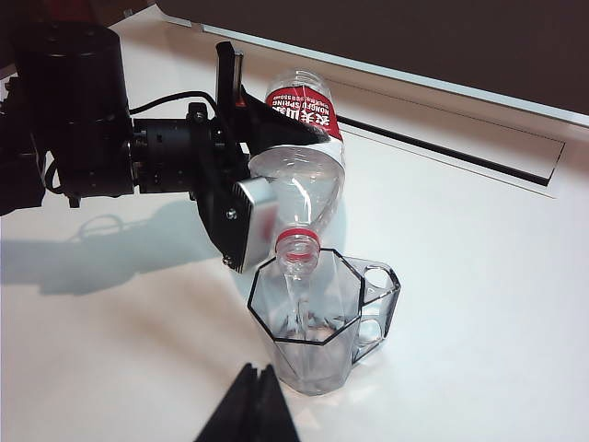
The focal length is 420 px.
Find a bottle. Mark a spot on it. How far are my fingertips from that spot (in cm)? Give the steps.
Where the fingertips would meet: pixel (260, 382), depth: about 9.6 cm
Bottle: pixel (306, 174), depth: about 28.2 cm
Forward = object depth - fingertip depth = 28.2 - 9.6 = 18.6 cm
Right of the fingertips: about 1.3 cm
Down from the fingertips: about -6.8 cm
Straight-line distance = sqrt(forward^2 + right^2 + down^2) = sqrt(18.6^2 + 1.3^2 + (-6.8)^2) = 19.8 cm
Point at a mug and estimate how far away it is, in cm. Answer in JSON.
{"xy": [352, 295], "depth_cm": 31.2}
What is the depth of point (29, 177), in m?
0.297
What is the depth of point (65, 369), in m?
0.375
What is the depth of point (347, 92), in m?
0.659
